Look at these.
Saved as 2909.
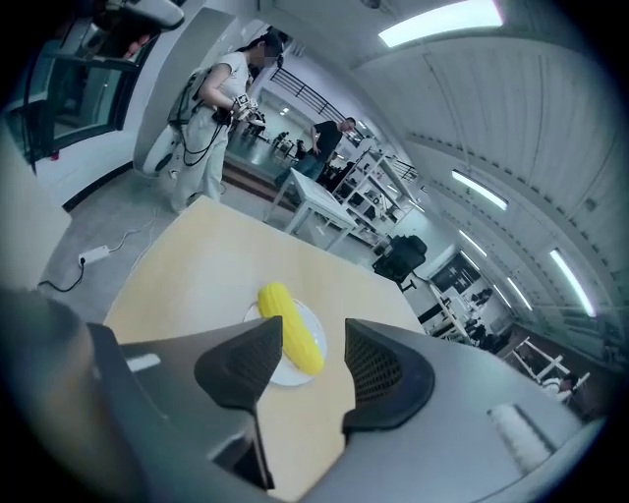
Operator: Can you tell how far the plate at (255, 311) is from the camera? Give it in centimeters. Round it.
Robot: 22
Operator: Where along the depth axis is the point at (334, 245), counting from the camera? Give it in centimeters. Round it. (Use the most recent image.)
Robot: 141
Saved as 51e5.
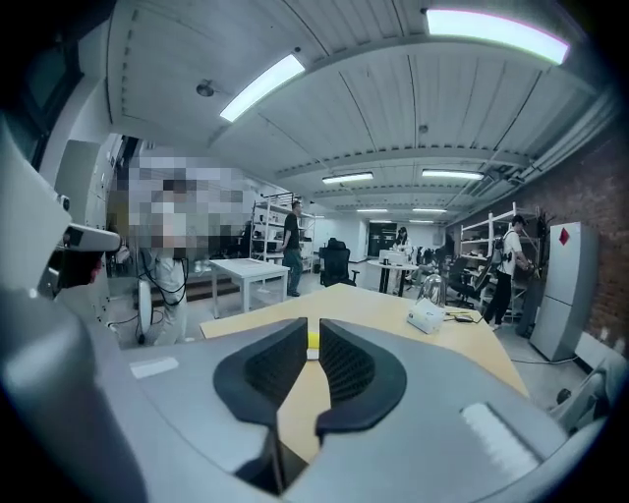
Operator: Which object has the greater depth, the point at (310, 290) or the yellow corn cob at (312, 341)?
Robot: point at (310, 290)
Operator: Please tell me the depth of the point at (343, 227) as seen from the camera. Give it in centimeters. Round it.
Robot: 502
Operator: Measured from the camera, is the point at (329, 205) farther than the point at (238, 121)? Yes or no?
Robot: yes
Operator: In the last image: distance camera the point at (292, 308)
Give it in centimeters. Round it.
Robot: 67
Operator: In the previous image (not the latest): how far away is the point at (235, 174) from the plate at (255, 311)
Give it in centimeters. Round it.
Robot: 254
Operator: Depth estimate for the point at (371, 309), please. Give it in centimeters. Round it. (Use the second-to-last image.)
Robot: 45
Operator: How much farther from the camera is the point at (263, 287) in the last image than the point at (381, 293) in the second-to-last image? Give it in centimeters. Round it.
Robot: 235
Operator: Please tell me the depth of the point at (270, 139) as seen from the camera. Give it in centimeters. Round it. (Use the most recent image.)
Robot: 229
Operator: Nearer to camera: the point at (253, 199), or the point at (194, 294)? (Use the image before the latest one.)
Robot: point at (194, 294)
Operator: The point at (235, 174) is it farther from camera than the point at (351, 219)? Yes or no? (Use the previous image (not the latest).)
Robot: yes
